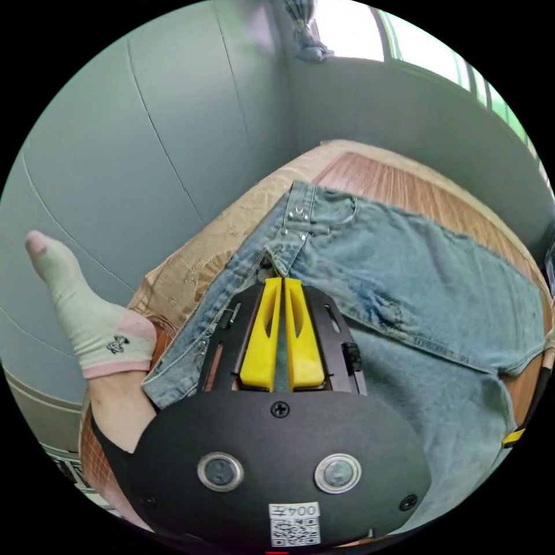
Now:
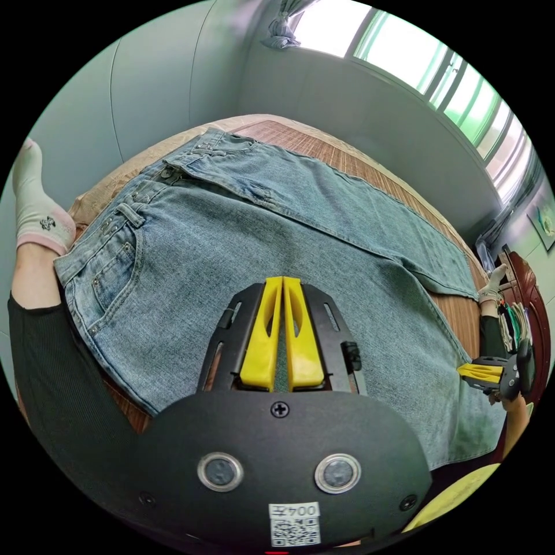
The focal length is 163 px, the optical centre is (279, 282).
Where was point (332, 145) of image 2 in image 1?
[420, 177]
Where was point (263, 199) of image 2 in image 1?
[394, 326]
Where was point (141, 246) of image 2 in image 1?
hidden
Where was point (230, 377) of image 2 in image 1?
on the gripper
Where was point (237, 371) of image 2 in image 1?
on the gripper
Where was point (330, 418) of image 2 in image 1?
on the gripper
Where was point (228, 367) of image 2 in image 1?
on the gripper
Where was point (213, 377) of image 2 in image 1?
on the gripper
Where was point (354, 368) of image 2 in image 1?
on the gripper
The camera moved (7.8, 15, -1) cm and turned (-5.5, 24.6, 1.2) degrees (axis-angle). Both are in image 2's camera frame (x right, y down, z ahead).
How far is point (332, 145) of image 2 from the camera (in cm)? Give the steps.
Match in image 1: (420, 177)
Lens distortion: too large to triangulate
Depth by eye ≈ 51.4 cm
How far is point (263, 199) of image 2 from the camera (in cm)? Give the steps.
Match in image 1: (394, 326)
Lens distortion: too large to triangulate
Depth by eye ≈ 21.5 cm
